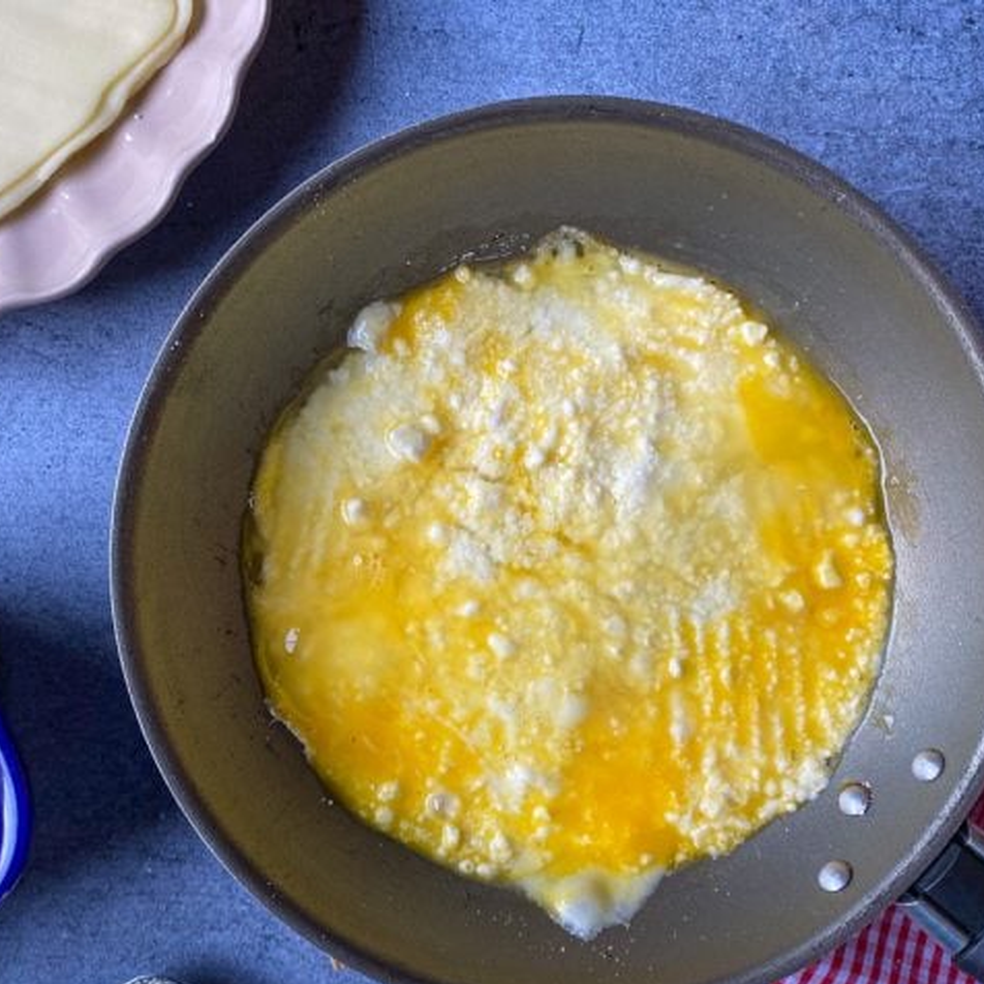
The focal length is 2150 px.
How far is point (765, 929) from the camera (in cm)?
47.9
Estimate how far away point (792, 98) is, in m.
0.508
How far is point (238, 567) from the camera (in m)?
0.487
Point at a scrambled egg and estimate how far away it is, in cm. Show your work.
Position in the image: (569, 571)
Edge pixels: (513, 267), (625, 918)
Apparent size = sqrt((625 - 513)^2 + (918 - 267)^2) = 661 px
Real size ≈ 14.8 cm
Distance = focal length * real size / apparent size = 2150 * 14.8 / 661 = 48.1 cm
